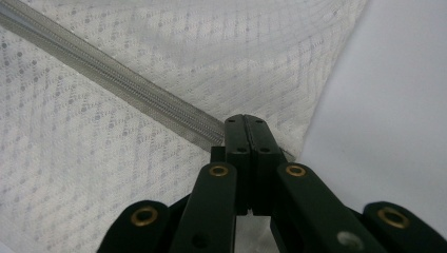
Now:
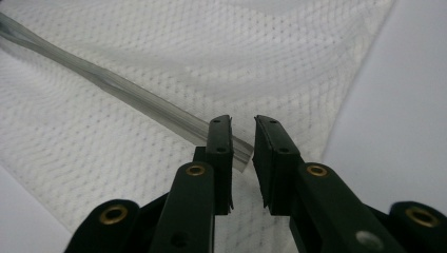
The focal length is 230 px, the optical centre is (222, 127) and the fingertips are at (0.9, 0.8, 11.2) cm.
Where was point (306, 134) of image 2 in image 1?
[289, 109]
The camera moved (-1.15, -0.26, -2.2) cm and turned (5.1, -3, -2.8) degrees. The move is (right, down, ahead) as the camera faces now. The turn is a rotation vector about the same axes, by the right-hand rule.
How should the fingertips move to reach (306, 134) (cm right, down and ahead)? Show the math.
In image 1: (289, 109)
Lens distortion: small
Without the rotation = (289, 109) rotated by (-5.1, 3, 2.8) degrees = (302, 133)
Shift in x = 302 - 306 = -4 px, too small to triangulate
Estimated depth: about 14.0 cm
Right of the camera = (x - centre x) * depth / focal length = (306 - 222) * 14.0 / 230 = 5.1 cm
Down from the camera = (y - centre y) * depth / focal length = (134 - 127) * 14.0 / 230 = 0.4 cm
Offset = (right, down, depth) - fingertips = (5.1, 0.4, 14.0) - (0.9, 0.8, 11.2) = (4.2, -0.4, 2.8) cm
Between the fingers? no
